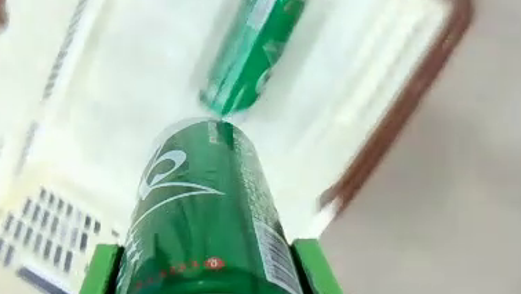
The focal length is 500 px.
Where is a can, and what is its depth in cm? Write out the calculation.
Pixel: (270, 8)
Edges: (225, 36), (276, 62)
Apparent size = √((276 - 225)² + (62 - 36)²) = 57 px
True size ≈ 4.8 cm
Depth = focal length · true size / apparent size = 500 · 4.8 / 57 = 42.1 cm
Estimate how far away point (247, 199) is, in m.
0.14
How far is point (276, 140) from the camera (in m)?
0.48
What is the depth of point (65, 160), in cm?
53.9
